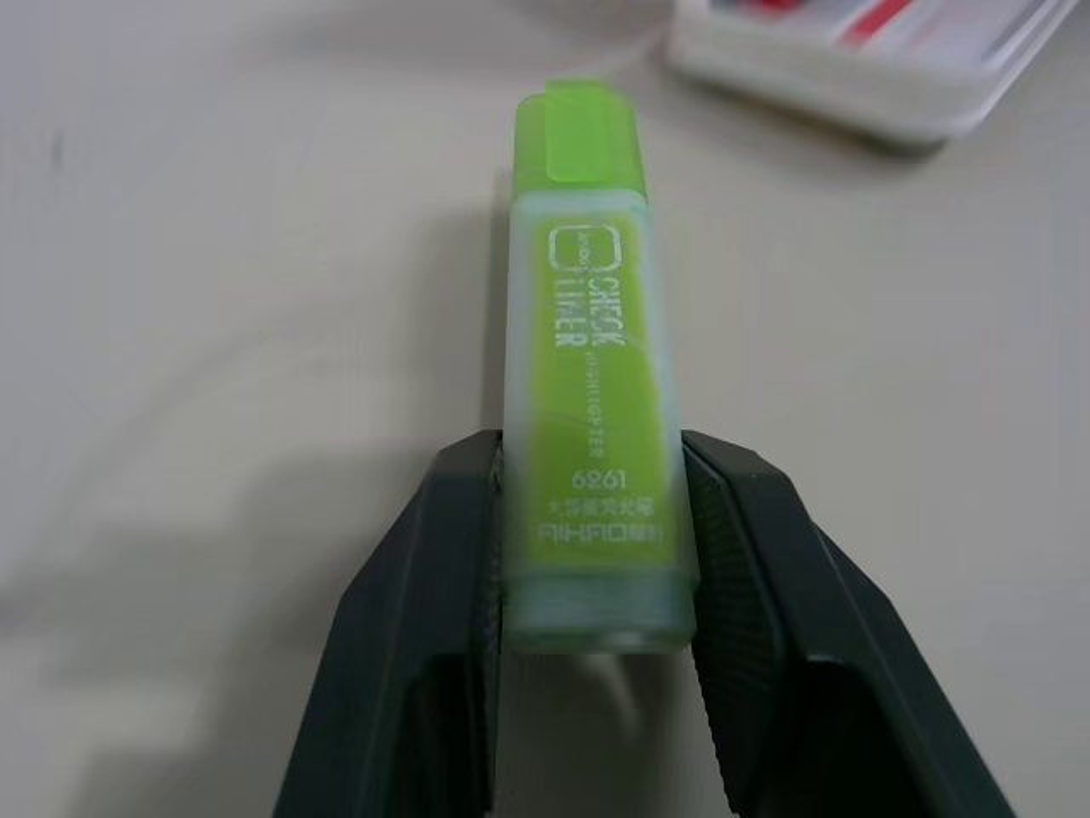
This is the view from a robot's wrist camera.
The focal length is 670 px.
Looking at the picture, what's the actual width of the green marker?
2.3 cm
How far off is the green marker from whoever took this picture?
7.9 cm
